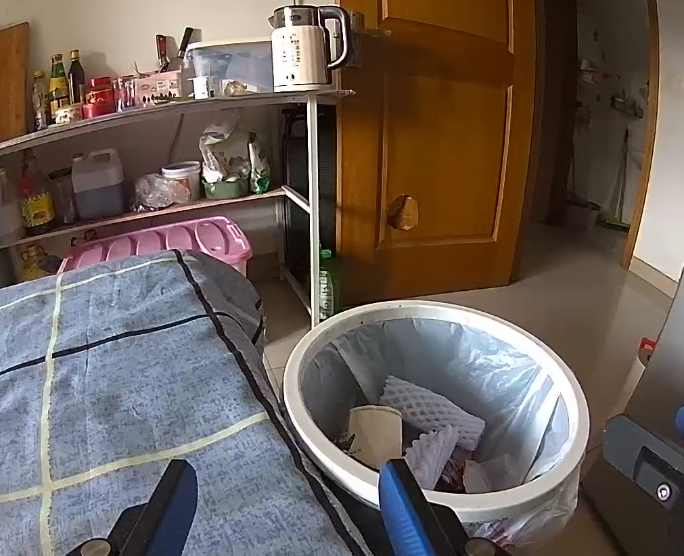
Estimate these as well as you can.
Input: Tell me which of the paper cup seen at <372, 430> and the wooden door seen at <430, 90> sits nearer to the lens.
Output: The paper cup.
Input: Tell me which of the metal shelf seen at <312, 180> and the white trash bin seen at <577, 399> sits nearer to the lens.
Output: The white trash bin.
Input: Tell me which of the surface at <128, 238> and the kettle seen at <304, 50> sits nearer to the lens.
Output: The kettle seen at <304, 50>.
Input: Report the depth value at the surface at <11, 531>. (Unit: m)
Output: 0.15 m.
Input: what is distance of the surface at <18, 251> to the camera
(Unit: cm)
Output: 112 cm.
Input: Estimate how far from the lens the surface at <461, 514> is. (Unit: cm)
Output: 20 cm.
